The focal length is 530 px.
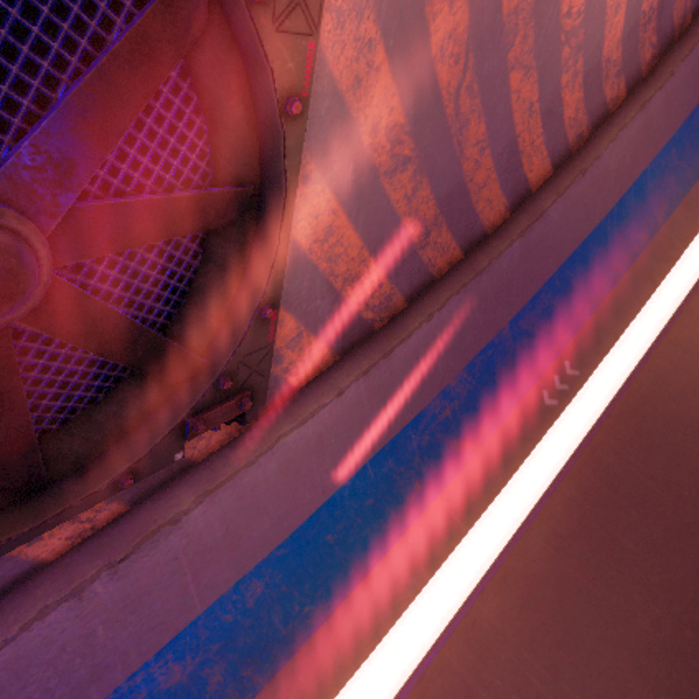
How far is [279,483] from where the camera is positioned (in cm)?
793

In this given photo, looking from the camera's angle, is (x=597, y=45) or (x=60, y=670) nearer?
(x=60, y=670)

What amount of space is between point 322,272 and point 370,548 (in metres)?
4.80

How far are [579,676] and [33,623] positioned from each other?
8.13 meters

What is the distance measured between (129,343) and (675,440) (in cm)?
1151

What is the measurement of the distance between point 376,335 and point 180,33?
6.16 metres

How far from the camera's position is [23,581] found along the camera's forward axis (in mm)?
6011

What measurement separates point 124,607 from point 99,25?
609 centimetres

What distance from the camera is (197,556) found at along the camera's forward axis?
7.09 meters

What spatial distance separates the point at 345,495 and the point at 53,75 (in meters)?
7.08

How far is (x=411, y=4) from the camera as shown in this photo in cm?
667

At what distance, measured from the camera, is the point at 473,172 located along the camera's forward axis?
9985 millimetres

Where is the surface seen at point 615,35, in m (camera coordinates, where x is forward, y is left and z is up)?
(11.75, -5.94, 6.94)

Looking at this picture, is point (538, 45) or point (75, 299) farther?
point (538, 45)

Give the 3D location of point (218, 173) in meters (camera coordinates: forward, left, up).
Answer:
(5.16, 1.24, 1.66)

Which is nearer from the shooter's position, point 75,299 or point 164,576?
point 75,299

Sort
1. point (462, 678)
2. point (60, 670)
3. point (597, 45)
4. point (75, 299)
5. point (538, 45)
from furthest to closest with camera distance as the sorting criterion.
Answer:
point (597, 45) > point (538, 45) > point (462, 678) > point (60, 670) > point (75, 299)

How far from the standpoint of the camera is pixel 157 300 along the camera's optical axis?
5.42m

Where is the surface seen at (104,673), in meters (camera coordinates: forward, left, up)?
(6.39, 2.96, -3.95)

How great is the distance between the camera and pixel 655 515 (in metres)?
10.3

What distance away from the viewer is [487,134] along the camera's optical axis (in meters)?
9.71

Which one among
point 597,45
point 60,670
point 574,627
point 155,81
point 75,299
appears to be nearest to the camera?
point 155,81

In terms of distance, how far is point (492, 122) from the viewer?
965 centimetres
